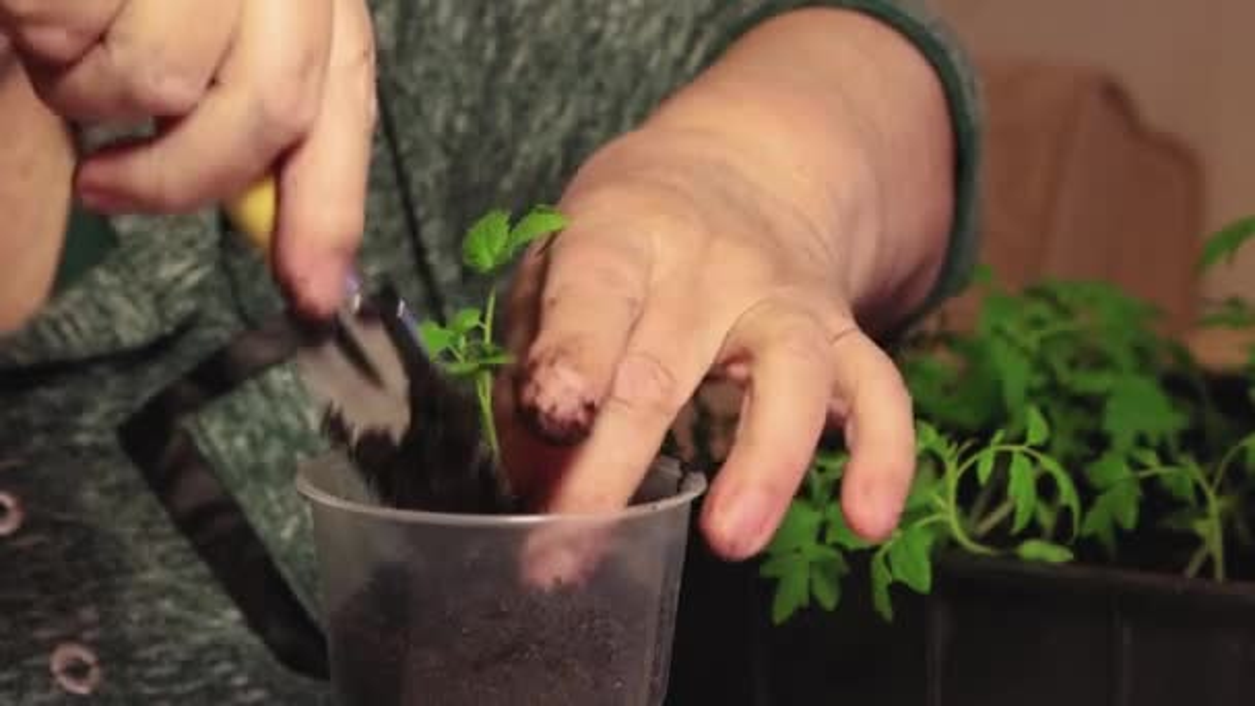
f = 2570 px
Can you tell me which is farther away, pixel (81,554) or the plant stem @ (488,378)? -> Pixel (81,554)
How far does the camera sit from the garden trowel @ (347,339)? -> Around 688mm
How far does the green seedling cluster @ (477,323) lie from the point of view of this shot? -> Around 672mm
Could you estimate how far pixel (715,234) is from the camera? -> Around 744mm
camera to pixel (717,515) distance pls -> Around 660mm
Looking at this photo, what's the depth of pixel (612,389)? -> Around 679mm
